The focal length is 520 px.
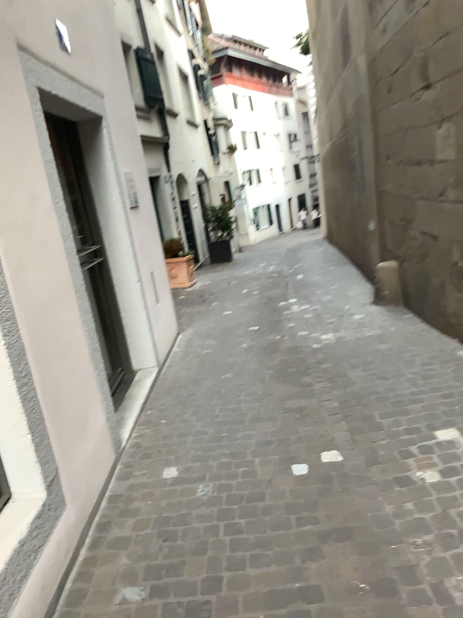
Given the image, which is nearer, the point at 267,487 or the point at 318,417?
the point at 267,487

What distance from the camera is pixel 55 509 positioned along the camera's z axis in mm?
2088

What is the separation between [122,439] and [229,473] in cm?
80

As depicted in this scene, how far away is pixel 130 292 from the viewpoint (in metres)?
4.24

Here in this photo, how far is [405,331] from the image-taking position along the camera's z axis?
458 centimetres

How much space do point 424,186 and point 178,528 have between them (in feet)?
11.3

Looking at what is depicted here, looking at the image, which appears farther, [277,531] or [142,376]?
[142,376]

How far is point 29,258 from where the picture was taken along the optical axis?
2.20 metres

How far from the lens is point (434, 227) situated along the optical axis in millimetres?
4273

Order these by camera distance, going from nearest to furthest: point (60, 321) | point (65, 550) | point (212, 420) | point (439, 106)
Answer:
point (65, 550) < point (60, 321) < point (212, 420) < point (439, 106)

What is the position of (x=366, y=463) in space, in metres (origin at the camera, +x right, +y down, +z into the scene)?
(0.68, 0.80, 2.63)

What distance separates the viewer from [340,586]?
1879mm

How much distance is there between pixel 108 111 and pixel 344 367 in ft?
9.06

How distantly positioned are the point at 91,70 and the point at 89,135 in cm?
46

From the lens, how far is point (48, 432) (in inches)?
83.8

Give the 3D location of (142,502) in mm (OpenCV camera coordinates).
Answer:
(-444, 959, 2539)

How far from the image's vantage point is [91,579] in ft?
6.79

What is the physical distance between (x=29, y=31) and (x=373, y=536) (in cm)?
290

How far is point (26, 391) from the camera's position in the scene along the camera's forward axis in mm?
2018

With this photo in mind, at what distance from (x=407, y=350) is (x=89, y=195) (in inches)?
110

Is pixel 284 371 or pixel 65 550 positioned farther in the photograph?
pixel 284 371

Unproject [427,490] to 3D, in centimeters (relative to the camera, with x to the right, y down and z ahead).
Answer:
(88, 83, 233)

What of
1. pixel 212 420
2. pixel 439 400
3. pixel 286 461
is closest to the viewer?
pixel 286 461
